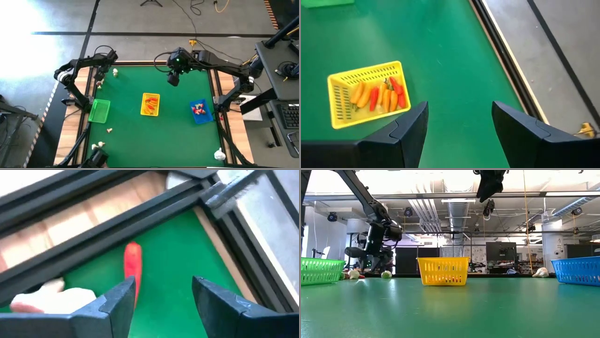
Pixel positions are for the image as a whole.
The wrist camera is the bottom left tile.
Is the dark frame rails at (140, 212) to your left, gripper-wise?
Yes.
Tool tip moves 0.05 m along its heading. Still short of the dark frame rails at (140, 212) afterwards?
No.
